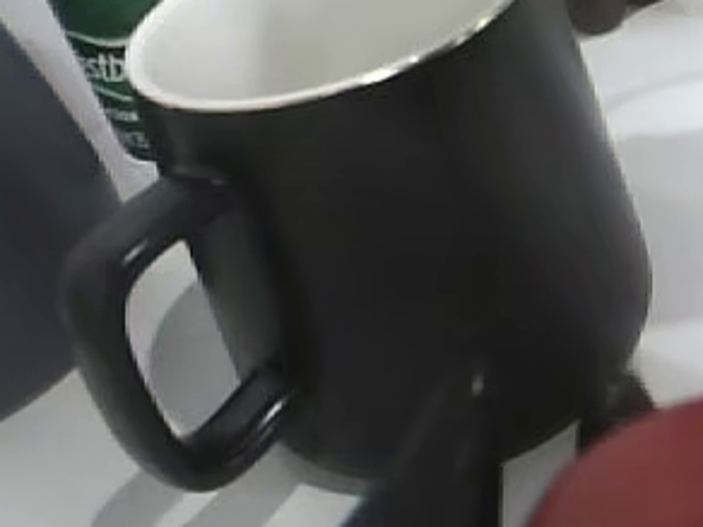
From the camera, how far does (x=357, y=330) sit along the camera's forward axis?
0.693ft

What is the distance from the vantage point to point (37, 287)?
0.931 feet

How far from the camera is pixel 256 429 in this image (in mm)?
217

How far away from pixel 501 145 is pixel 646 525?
136 millimetres

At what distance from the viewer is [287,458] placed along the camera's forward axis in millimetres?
249

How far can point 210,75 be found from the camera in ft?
0.769

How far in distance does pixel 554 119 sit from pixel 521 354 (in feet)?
0.143

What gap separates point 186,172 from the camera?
0.682 feet

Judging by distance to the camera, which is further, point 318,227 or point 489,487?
point 318,227

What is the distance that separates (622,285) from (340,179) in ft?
0.219

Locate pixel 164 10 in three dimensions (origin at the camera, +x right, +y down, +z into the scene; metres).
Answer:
(-0.036, -0.049, 0.234)

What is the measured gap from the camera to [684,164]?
28.1 centimetres

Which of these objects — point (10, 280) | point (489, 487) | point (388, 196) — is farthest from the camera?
point (10, 280)

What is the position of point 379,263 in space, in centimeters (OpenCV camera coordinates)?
(0.5, 0.0, 20.4)

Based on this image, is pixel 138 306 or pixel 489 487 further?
pixel 138 306

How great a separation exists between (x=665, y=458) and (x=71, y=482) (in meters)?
0.212

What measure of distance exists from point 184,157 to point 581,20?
175mm

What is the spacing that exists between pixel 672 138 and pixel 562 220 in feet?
0.311

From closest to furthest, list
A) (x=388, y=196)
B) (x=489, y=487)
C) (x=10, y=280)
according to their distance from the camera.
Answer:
(x=489, y=487), (x=388, y=196), (x=10, y=280)

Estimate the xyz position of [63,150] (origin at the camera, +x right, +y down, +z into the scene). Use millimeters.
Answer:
(-67, -27, 290)

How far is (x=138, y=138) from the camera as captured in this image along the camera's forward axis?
1.032 feet

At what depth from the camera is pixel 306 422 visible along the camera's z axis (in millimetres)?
228
